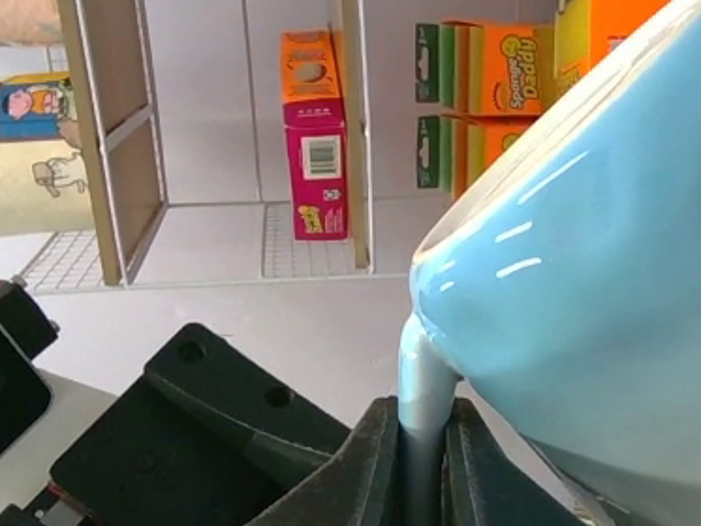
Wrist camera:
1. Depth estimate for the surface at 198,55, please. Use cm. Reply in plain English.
Relative to the camera, the surface at 198,55 sits at a depth of 73.4 cm.
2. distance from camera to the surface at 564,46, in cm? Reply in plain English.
The surface at 564,46 has a depth from the camera of 55.3 cm.
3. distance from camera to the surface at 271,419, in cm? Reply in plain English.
From the viewpoint of this photo, the surface at 271,419 is 20.8 cm away.
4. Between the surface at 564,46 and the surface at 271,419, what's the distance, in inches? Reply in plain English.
The straight-line distance between the surface at 564,46 and the surface at 271,419 is 17.4 in.
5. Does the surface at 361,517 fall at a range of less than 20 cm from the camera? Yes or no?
Yes.
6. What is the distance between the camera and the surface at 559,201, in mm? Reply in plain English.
The estimated depth of the surface at 559,201 from the camera is 101 mm.
